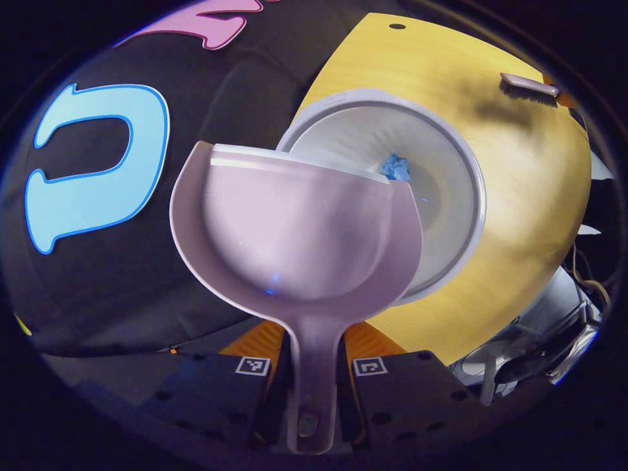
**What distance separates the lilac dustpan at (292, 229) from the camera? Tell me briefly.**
The lilac dustpan at (292, 229) lies at roughly 16 centimetres from the camera.

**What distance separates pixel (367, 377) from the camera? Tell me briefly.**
Pixel (367, 377) lies at roughly 6 centimetres from the camera.

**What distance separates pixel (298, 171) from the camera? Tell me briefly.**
Pixel (298, 171) lies at roughly 16 centimetres from the camera.

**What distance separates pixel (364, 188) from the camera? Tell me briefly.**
Pixel (364, 188) lies at roughly 17 centimetres from the camera.

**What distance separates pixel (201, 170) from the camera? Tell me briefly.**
Pixel (201, 170) lies at roughly 15 centimetres from the camera.

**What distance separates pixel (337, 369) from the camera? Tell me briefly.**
Pixel (337, 369) lies at roughly 8 centimetres from the camera.

